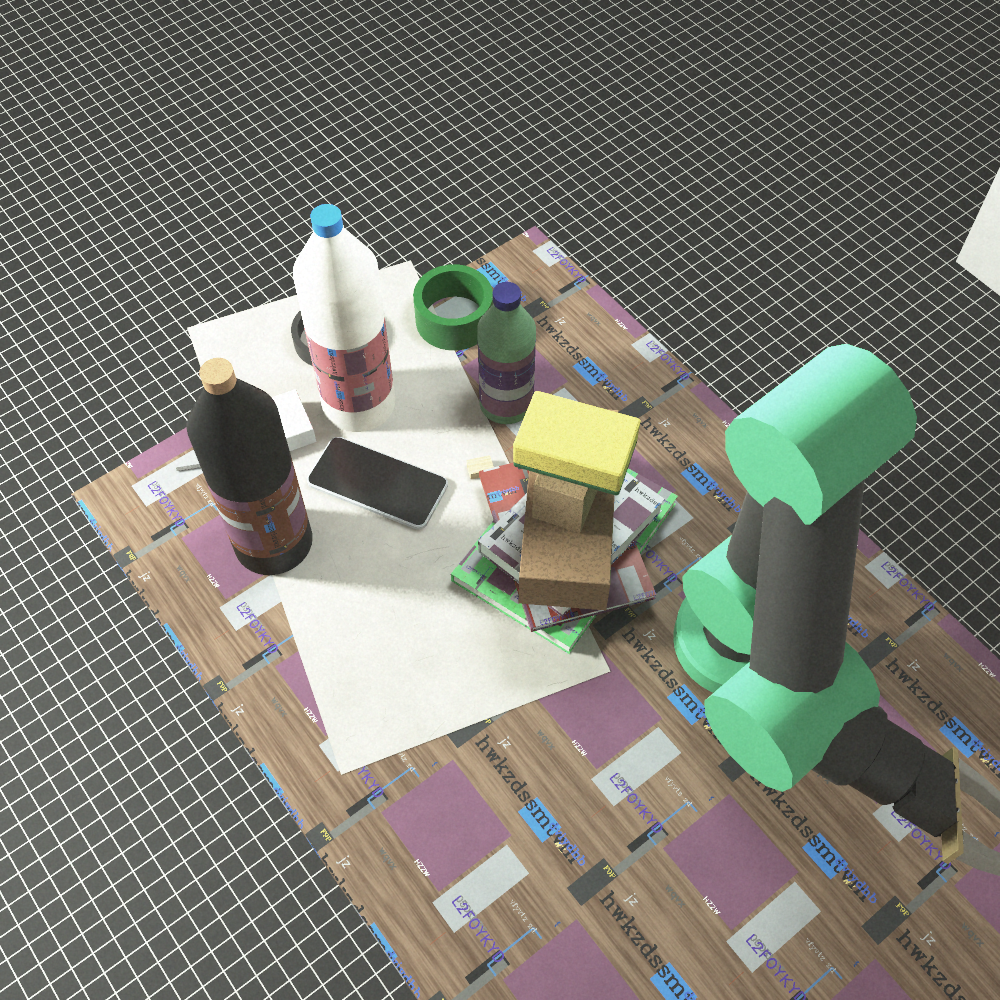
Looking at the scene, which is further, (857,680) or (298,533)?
(298,533)

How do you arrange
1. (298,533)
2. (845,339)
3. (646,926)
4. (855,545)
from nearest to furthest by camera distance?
(855,545) < (646,926) < (298,533) < (845,339)

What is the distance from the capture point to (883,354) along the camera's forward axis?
240.8cm

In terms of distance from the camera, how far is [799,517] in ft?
3.051

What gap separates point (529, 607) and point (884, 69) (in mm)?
2131

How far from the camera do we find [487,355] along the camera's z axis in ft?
4.354

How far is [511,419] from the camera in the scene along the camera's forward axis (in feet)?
4.657

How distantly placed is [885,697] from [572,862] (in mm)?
370

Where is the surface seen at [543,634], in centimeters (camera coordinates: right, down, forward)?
(4.6, 14.3, 128.1)

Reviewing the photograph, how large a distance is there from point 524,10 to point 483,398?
6.234ft

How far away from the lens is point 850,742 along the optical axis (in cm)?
98.9

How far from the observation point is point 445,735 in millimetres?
1228

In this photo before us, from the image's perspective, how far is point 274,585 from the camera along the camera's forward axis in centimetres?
131.8

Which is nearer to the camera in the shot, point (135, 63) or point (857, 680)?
point (857, 680)

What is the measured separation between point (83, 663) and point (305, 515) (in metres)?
0.957

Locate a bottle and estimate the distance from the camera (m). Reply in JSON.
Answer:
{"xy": [506, 356], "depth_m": 1.316}

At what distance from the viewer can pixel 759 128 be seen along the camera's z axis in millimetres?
2745

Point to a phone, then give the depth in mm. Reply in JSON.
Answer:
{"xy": [378, 482], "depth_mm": 1376}

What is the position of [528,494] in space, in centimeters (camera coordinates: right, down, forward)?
(2.9, -0.6, 124.3)
